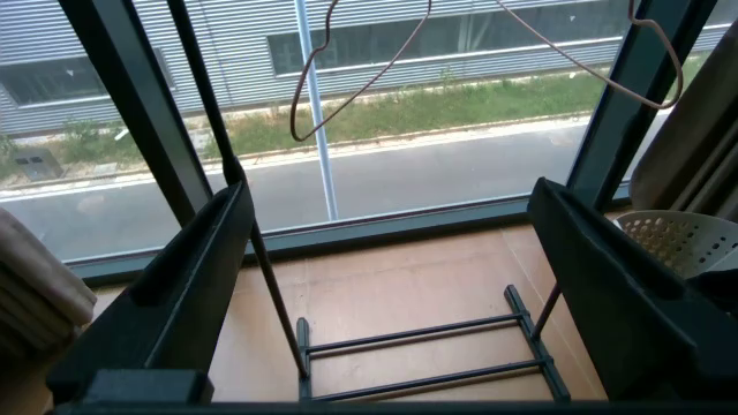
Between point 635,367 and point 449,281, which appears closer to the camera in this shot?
point 635,367

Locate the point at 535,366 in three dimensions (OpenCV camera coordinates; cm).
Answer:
(42.0, 38.5, 92.4)

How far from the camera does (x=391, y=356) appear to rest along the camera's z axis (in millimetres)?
952

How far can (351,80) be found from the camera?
110.1 centimetres

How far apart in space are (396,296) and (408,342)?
0.141 metres

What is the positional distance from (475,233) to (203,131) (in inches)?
35.90

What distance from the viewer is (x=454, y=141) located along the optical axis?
126.7 cm

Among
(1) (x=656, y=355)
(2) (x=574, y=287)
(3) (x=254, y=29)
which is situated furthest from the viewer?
(3) (x=254, y=29)

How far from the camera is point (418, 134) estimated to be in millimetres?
1244

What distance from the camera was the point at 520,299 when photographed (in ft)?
3.431

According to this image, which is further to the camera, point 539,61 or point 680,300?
point 539,61

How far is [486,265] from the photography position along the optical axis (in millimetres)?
1150

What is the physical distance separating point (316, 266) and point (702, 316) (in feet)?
3.544

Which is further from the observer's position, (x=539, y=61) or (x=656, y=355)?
(x=539, y=61)

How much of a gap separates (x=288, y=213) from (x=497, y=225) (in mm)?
714

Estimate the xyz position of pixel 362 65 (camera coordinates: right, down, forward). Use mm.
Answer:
(-6, -422, 1104)

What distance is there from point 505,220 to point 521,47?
0.549m

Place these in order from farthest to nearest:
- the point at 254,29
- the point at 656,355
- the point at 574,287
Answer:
the point at 254,29 → the point at 574,287 → the point at 656,355

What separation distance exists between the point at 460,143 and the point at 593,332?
1186 mm

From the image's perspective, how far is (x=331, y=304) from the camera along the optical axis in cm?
106.0

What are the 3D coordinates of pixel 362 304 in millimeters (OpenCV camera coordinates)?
(-6, 267, 1059)

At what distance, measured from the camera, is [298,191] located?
1255mm

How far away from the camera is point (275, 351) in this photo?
96.3 cm
